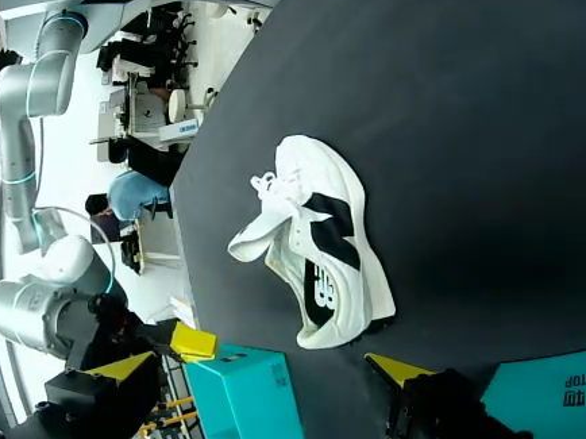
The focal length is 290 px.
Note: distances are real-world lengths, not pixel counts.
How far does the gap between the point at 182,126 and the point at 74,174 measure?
1496mm

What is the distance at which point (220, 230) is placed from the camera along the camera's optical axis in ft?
2.422

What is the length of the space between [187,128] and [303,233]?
304.9 cm

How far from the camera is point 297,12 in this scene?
417mm

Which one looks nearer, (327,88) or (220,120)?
(327,88)

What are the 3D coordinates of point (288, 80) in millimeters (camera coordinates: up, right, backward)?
(247, -3, -463)

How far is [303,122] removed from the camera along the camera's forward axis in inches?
17.48

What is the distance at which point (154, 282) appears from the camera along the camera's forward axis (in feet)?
9.437

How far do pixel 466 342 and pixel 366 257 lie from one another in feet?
0.521

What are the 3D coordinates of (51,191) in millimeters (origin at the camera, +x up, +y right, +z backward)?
(438, -2819, -2484)

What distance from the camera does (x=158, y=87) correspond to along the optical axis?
10.620ft

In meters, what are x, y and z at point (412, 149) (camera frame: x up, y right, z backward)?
(0.082, 0.137, -0.299)

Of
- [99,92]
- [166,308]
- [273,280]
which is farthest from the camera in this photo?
[99,92]

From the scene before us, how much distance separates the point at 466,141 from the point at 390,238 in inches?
5.84

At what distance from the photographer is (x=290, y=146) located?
39.4cm

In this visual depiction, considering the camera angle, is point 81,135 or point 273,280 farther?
point 81,135

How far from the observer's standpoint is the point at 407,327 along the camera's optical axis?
0.313m

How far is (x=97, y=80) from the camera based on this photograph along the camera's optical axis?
318.0 centimetres

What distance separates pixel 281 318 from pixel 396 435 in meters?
0.494

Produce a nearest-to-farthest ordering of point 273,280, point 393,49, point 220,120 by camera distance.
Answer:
point 393,49 < point 273,280 < point 220,120

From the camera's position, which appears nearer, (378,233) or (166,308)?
(378,233)

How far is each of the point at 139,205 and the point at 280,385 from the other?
217.0 centimetres

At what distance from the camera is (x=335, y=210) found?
34.1 cm
